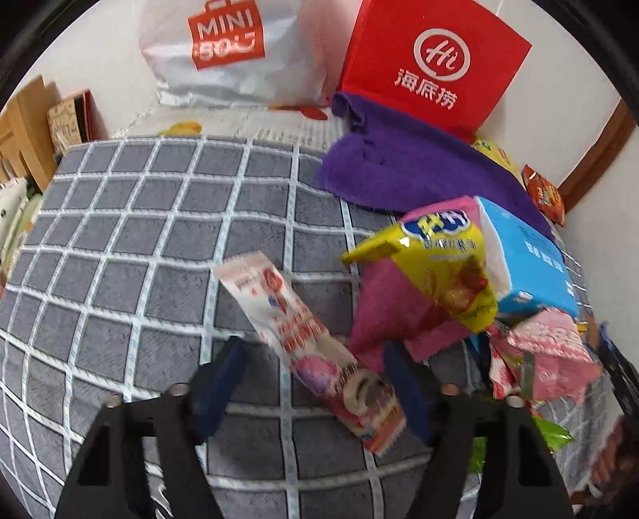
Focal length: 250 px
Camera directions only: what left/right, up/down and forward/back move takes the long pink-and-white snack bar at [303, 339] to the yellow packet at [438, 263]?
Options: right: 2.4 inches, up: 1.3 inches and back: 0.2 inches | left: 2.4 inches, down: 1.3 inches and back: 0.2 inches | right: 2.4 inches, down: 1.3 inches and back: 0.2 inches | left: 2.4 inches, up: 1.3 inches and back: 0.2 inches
right: 2.4 inches, up: 1.3 inches and back: 0.2 inches
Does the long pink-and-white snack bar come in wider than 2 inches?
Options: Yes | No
No
